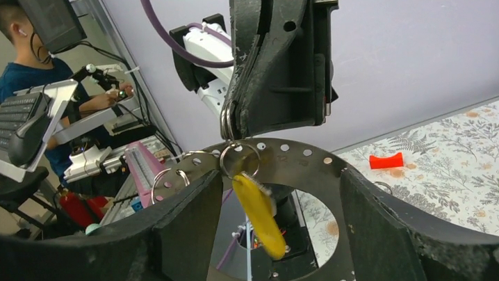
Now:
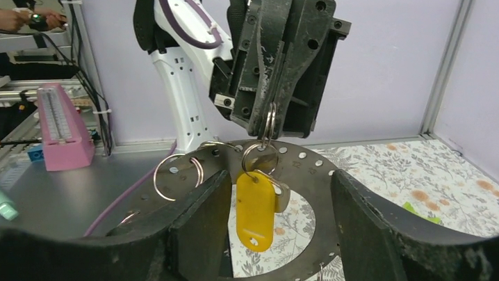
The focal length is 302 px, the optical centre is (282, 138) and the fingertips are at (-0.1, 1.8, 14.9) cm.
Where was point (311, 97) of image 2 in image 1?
[313, 80]
